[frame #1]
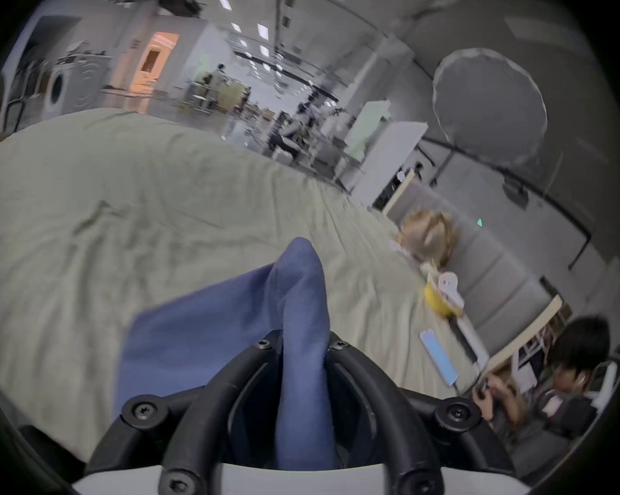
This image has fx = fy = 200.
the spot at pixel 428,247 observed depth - 81 cm
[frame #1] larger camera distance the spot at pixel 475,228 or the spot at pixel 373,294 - the spot at pixel 475,228
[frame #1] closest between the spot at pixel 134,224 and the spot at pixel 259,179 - the spot at pixel 134,224
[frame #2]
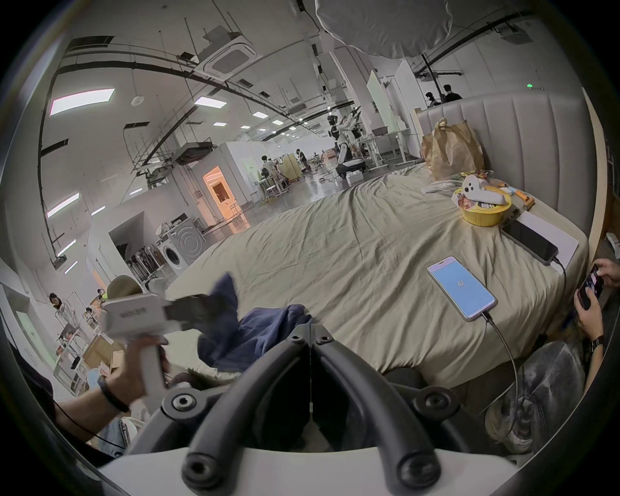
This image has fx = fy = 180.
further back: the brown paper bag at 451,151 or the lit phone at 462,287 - the brown paper bag
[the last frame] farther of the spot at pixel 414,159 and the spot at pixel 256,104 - the spot at pixel 256,104
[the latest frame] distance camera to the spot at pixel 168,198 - 618 cm
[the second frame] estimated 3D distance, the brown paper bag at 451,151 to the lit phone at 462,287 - 61 cm
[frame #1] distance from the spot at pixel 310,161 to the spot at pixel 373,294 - 432 cm
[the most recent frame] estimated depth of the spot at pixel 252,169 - 726 cm
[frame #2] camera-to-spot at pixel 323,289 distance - 43 cm
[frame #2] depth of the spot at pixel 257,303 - 49 cm
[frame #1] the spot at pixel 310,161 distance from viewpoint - 423 cm
